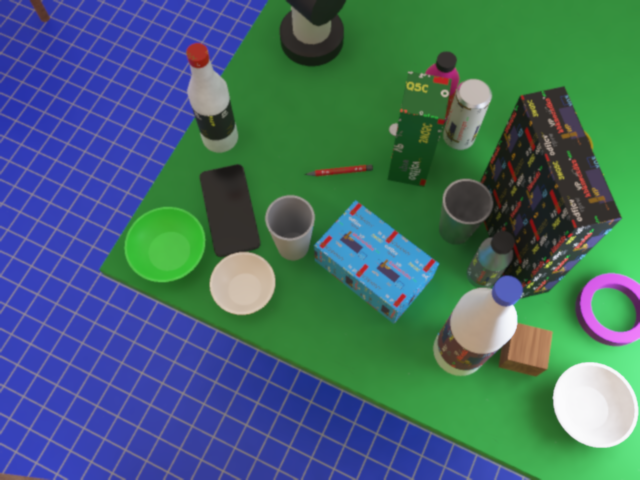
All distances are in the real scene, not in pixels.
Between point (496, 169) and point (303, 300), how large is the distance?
1.137 feet

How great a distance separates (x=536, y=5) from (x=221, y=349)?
1.034 meters

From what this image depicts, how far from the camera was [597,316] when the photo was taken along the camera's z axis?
1.056 m

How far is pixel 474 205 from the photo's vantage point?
3.488 feet

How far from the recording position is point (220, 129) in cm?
109.8

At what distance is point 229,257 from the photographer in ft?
3.465

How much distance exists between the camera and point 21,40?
2.040m

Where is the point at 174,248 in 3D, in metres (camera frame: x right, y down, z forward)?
(-0.229, 0.013, 1.096)

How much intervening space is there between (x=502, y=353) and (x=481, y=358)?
124 mm

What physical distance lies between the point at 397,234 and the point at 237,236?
0.253 metres

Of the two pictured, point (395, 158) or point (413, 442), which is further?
point (413, 442)

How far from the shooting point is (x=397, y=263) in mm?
1017

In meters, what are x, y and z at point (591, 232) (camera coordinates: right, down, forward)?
(0.322, -0.009, 0.826)

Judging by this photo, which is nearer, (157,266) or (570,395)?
(570,395)

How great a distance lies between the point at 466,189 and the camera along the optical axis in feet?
3.415

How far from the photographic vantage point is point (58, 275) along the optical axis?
5.812ft

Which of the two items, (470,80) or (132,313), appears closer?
(470,80)
